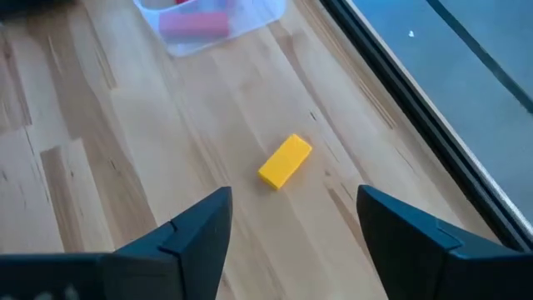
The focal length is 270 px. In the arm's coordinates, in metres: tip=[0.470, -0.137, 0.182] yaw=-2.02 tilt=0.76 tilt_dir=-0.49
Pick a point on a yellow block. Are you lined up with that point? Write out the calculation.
Yellow block: pixel (293, 151)
Going straight down, the gripper lands at: (275, 238)
Offset right in the picture: about 0.020 m
Offset up in the picture: about 0.093 m
Picture right, in the arm's axes = (cos(yaw), sin(yaw)) = (cos(-2.02), sin(-2.02)) = (-0.434, -0.901)
Picture up, in the arm's axes = (-sin(yaw), cos(yaw)) = (0.901, -0.434)
Move = offset right * picture right + offset up * picture up = 0.020 * (-0.434, -0.901) + 0.093 * (0.901, -0.434) = (0.075, -0.058) m
Goal = tip + move = (0.470, -0.137) + (0.075, -0.058) = (0.545, -0.195) m
Distance to move = sqrt(0.075^2 + (-0.058)^2) = 0.095 m
Lined up (within 0.02 m)? 0.095 >= 0.02, so no
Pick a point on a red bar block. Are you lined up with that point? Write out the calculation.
Red bar block: pixel (202, 24)
Going straight down, the gripper lands at: (275, 238)
Offset right in the picture: about -0.095 m
Offset up in the picture: about 0.261 m
Picture right, in the arm's axes = (cos(yaw), sin(yaw)) = (cos(-2.02), sin(-2.02)) = (-0.434, -0.901)
Picture up, in the arm's axes = (-sin(yaw), cos(yaw)) = (0.901, -0.434)
Move = offset right * picture right + offset up * picture up = -0.095 * (-0.434, -0.901) + 0.261 * (0.901, -0.434) = (0.276, -0.028) m
Goal = tip + move = (0.470, -0.137) + (0.276, -0.028) = (0.746, -0.165) m
Distance to move = sqrt(0.276^2 + (-0.028)^2) = 0.277 m
Lined up (within 0.02 m)? 0.277 >= 0.02, so no
